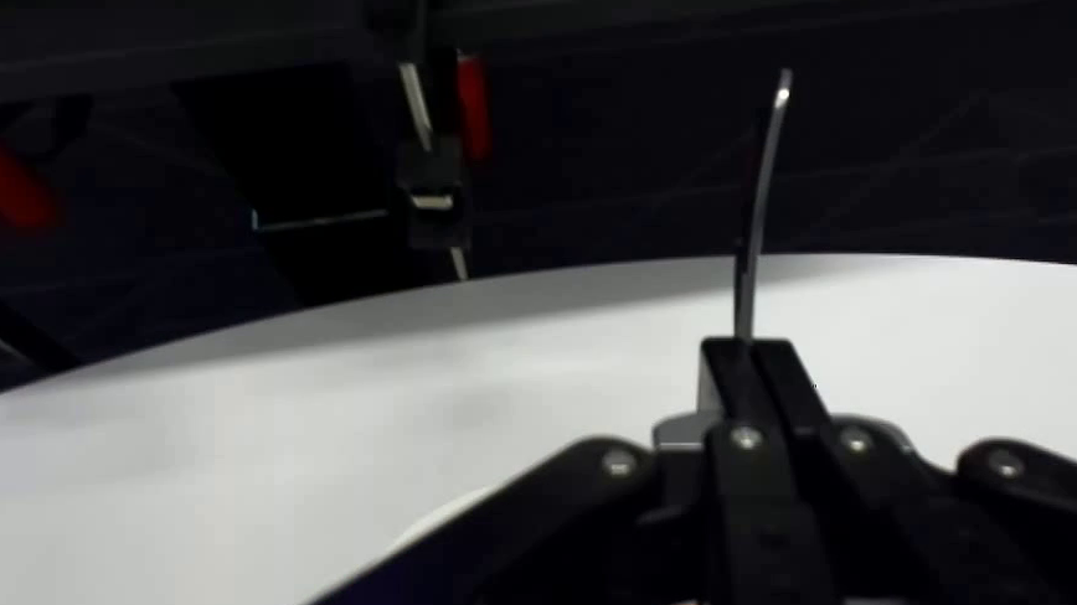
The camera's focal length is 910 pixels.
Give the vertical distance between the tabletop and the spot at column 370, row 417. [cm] 0.0 cm.
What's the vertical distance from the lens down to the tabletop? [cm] 36.5 cm.
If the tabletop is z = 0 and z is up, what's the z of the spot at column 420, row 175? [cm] 9.8 cm.
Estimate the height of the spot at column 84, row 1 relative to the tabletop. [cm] 14.2 cm.
